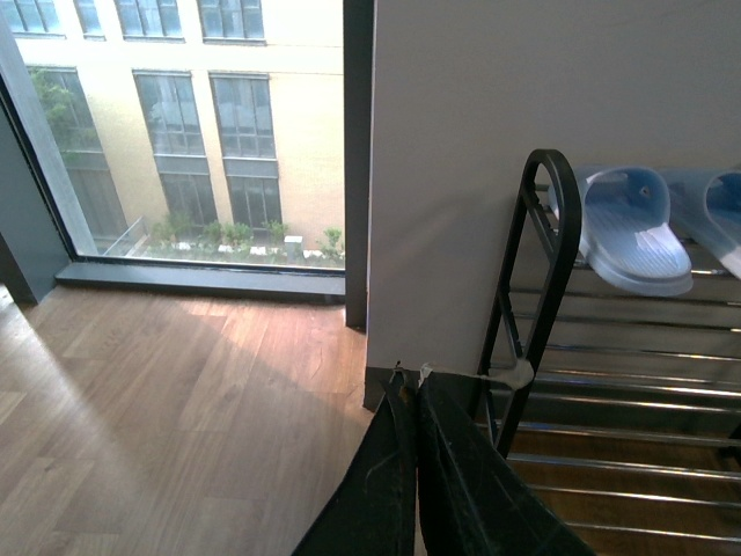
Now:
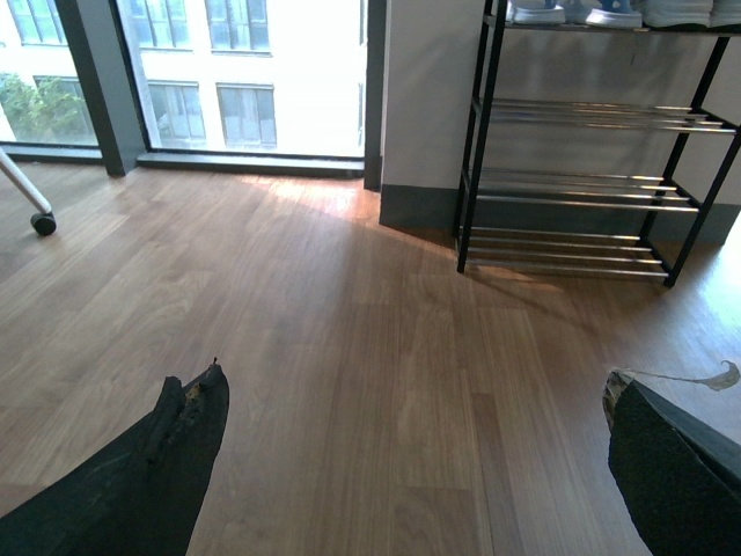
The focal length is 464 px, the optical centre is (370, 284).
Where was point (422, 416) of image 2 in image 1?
hidden
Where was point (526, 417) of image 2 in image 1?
hidden
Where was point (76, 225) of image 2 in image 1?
hidden
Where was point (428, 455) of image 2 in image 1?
hidden
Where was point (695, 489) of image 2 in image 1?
on the gripper
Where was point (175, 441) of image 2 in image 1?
on the gripper
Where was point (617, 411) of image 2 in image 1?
on the gripper
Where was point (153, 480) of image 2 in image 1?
on the gripper
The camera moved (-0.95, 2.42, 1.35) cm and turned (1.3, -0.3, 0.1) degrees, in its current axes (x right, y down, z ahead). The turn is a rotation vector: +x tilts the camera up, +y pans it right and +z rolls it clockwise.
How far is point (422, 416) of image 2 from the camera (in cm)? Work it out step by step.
Same point in image 1: hidden, so can't triangulate
Depth by eye ~ 72.7 cm
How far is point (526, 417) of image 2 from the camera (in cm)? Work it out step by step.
Same point in image 1: hidden, so can't triangulate
Depth by eye ~ 72.4 cm
